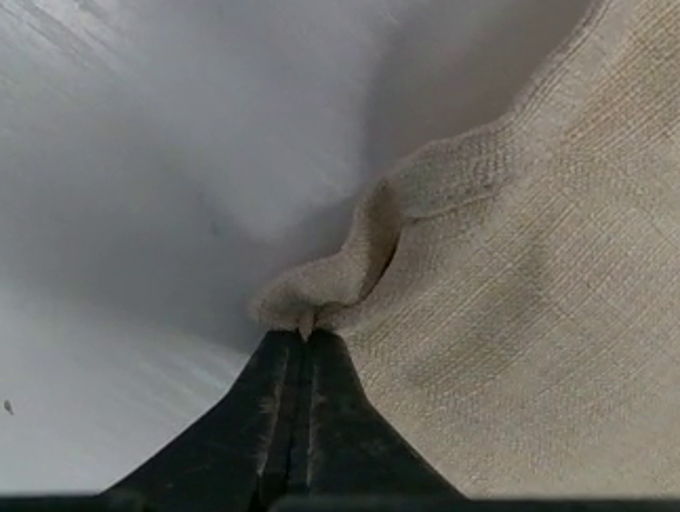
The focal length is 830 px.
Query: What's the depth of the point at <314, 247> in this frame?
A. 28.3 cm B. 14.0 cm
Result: B. 14.0 cm
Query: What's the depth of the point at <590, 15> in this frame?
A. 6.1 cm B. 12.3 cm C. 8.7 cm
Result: B. 12.3 cm
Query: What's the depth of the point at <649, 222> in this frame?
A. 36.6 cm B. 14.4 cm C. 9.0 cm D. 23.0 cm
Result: B. 14.4 cm
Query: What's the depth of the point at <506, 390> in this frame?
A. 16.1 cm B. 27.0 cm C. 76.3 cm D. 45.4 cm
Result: A. 16.1 cm
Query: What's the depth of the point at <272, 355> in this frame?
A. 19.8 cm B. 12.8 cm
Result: B. 12.8 cm
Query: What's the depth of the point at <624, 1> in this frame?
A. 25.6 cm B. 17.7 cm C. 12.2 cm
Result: C. 12.2 cm
